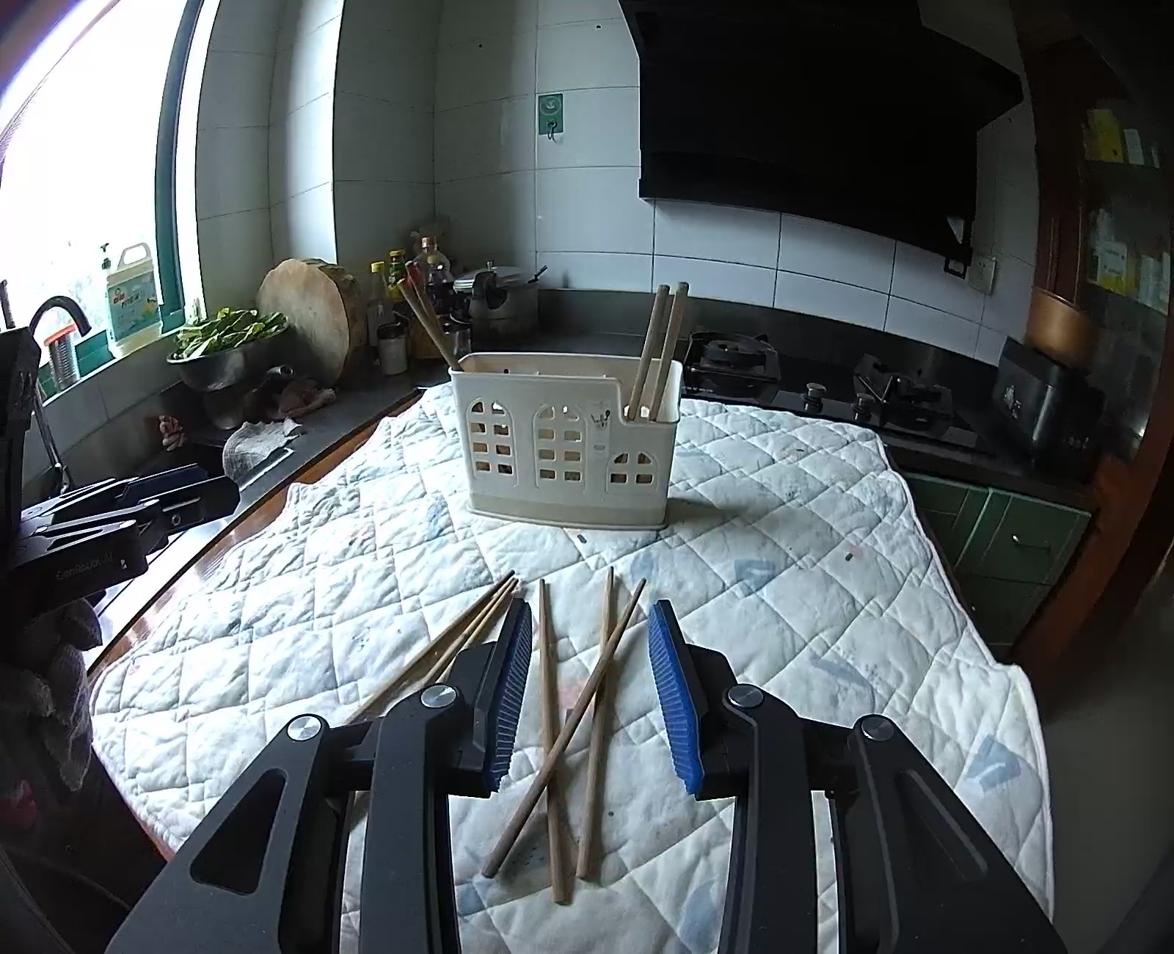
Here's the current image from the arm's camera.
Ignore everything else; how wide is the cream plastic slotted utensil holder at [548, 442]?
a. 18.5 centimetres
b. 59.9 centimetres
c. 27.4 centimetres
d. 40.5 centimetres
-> a. 18.5 centimetres
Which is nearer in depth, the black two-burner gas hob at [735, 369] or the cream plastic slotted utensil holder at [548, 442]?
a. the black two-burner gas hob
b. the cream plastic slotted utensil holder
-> b. the cream plastic slotted utensil holder
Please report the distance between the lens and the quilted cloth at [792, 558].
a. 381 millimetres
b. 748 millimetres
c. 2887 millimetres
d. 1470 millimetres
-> a. 381 millimetres
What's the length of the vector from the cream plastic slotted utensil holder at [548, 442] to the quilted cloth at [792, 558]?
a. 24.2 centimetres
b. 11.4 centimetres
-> a. 24.2 centimetres
